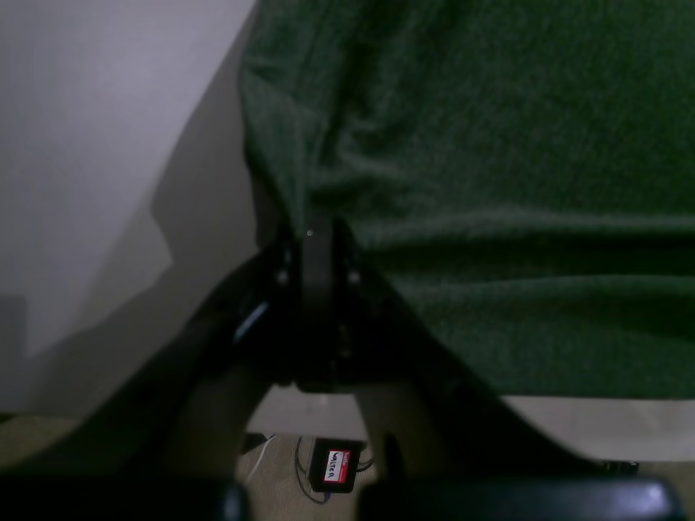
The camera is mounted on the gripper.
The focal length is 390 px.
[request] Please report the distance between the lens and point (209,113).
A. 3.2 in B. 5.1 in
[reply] B.
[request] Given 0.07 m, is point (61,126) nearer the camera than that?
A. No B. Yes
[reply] A.
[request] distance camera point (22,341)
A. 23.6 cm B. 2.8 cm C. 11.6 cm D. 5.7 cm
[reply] C.
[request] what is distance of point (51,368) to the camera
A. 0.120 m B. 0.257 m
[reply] A.
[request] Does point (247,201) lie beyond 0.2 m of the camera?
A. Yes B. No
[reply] B.
